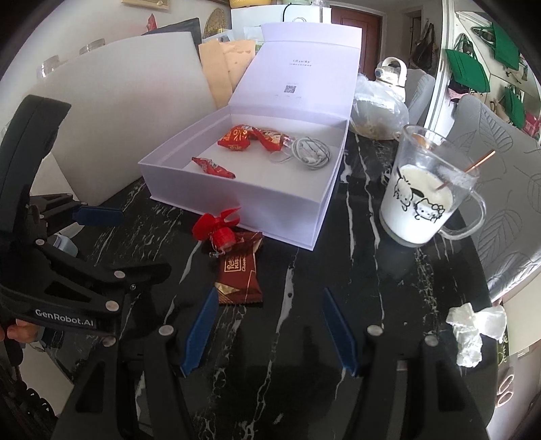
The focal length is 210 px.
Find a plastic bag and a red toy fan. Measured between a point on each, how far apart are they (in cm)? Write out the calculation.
Plastic bag: at (380, 113), depth ≈ 30.3 cm
Red toy fan: at (209, 226), depth ≈ 17.7 cm
Offset in the image plane ≈ 34.3 cm
Depth offset = 30.3 − 17.7 = 12.6 cm
Straight-line distance = √(offset in the image plane² + depth offset²) = √(34.3² + 12.6²) = 36.5 cm
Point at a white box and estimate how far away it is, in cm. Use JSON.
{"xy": [284, 199], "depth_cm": 16.4}
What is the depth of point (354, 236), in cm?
20.6
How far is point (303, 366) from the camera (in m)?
0.13
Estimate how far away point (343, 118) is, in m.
0.28
